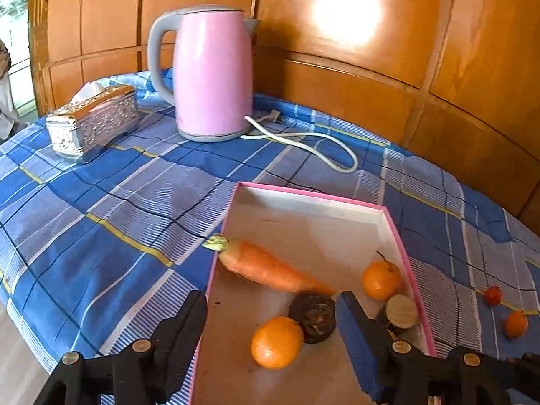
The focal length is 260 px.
- How wide does the hand have to open to take the carrot seen at (241, 257) in inches? Round it. Format: JSON
- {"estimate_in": 1}
- Tell me the distance from the viewpoint to the carrot seen at (241, 257). I need it in inches. Round it. Format: JSON
- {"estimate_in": 8}
- Estimate depth: the pink kettle seen at (210, 95). I need it in inches. Round it. Format: JSON
- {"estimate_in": 15}
- Range to the silver tissue box seen at (80, 129) in inches? Round it. Format: JSON
- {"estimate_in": 13}
